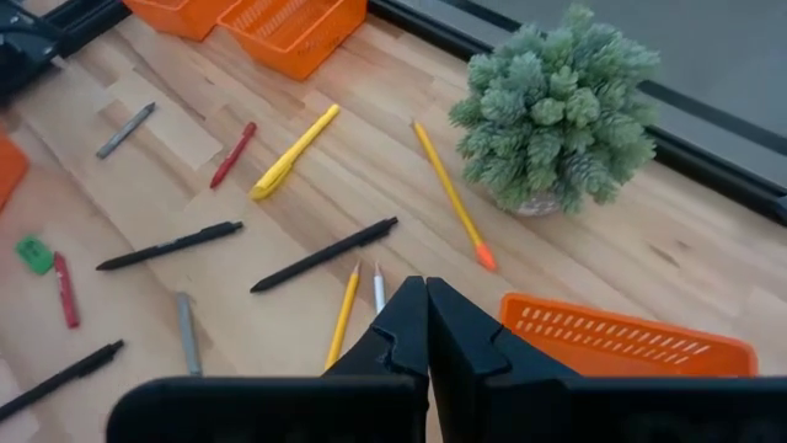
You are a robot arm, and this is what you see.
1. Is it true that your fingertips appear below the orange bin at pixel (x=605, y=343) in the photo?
no
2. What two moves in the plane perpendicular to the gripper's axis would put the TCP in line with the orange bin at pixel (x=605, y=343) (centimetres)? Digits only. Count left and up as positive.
(-15, -13)
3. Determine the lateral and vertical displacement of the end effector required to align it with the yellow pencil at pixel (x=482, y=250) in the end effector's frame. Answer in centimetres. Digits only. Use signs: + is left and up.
(-7, -9)
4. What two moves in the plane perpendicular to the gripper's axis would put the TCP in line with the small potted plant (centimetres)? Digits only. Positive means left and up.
(-9, +3)
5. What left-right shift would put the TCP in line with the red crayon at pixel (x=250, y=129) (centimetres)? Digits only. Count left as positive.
+16
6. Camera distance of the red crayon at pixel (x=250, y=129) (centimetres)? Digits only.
44
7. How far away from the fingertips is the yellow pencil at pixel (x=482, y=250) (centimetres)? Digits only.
24
